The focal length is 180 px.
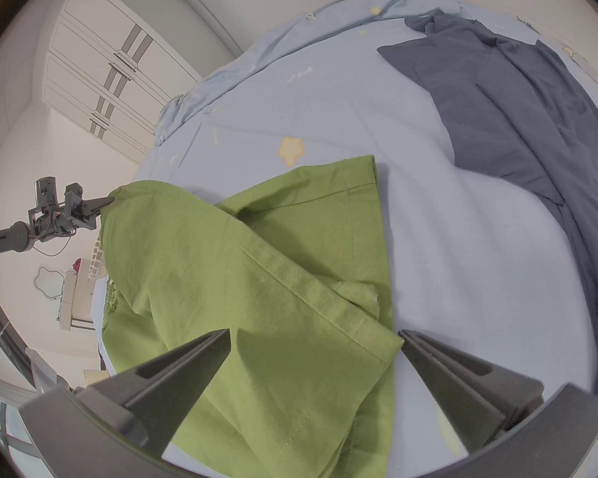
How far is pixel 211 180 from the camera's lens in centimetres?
24.7

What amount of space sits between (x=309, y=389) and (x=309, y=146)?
0.197 metres

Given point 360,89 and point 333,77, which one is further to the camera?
point 333,77

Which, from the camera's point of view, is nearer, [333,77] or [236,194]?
[236,194]

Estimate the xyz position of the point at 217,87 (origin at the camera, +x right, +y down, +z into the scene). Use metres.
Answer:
(-0.292, -0.529, 0.510)

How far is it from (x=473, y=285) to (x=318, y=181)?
0.391 ft

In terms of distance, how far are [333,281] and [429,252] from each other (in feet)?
0.192

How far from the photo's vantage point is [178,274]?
0.165 meters

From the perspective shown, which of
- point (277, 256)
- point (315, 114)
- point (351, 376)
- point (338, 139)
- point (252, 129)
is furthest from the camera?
point (252, 129)

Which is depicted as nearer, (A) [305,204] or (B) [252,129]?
(A) [305,204]

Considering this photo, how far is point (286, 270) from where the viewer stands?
0.106 metres

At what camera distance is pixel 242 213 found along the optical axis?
0.160 m

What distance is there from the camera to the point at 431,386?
50 millimetres

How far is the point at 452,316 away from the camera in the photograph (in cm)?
7.3

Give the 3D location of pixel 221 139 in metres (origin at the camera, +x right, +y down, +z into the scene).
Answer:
(-0.144, -0.181, 0.300)

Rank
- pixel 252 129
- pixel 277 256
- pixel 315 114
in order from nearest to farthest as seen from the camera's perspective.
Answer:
pixel 277 256 < pixel 315 114 < pixel 252 129

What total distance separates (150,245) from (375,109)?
11.84 inches

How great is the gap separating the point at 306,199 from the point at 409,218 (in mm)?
72

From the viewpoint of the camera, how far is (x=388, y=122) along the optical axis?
0.140 meters

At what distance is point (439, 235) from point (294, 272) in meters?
0.089

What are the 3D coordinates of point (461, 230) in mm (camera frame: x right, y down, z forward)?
(95, -6, 85)

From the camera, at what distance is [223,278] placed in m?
0.130

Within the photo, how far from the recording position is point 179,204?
193mm
